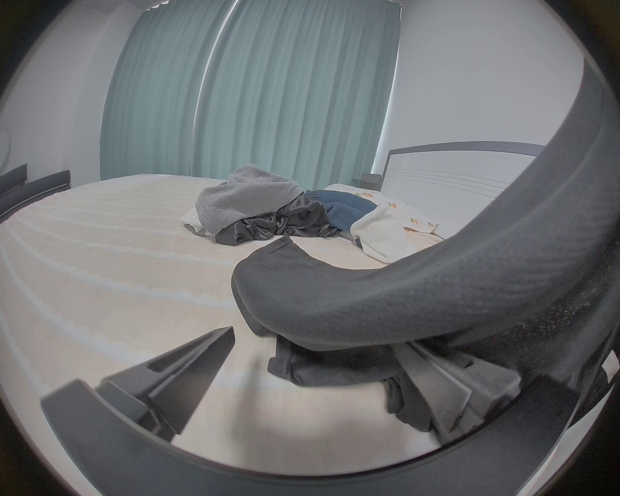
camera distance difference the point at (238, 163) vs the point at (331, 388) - 123.9 cm.
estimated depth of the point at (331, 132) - 129.3 cm.
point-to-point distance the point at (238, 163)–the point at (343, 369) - 163.4 cm.
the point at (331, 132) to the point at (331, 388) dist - 164.5 cm.
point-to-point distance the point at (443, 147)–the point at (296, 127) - 113.4 cm.
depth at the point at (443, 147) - 58.4 cm.
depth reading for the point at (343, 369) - 11.3 cm.
